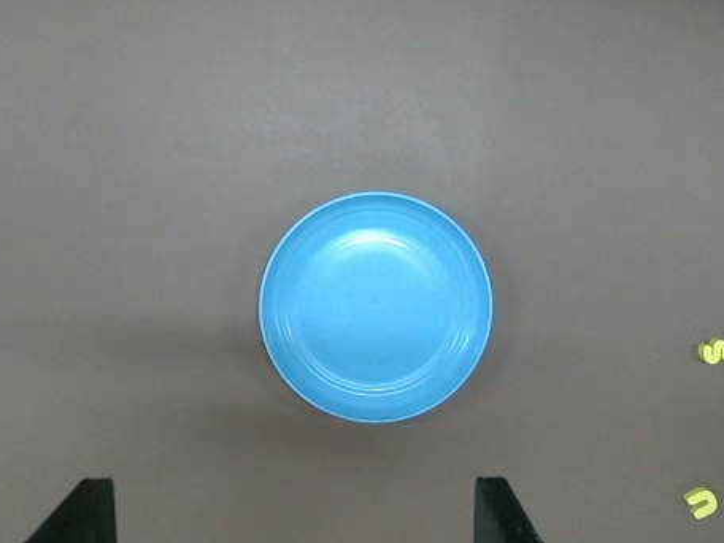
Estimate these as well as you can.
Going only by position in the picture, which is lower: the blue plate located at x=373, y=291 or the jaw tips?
the jaw tips
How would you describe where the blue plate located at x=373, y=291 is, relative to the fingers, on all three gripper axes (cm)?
4.3 centimetres to the right / 0.0 centimetres up / 37.6 centimetres forward
